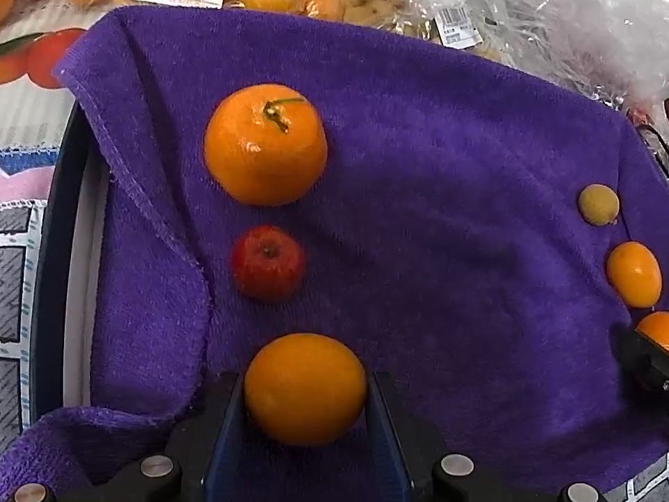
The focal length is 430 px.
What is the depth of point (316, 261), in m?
0.153
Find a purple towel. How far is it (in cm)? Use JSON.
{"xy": [457, 261], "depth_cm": 16.9}
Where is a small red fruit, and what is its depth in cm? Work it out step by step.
Location: (267, 259)
Opposite edges: (231, 254), (304, 273)
Span in the image = √((304 − 231)² + (273 − 254)²) = 75 px
Real span ≈ 2.3 cm
Depth = focal length × real span ÷ span in the image = 430 × 2.3 ÷ 75 = 13.2 cm
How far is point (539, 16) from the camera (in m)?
0.196
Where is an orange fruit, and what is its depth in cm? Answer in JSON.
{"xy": [263, 139], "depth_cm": 12.9}
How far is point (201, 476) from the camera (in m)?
0.074
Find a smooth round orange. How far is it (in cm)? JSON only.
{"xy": [631, 265], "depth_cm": 17.6}
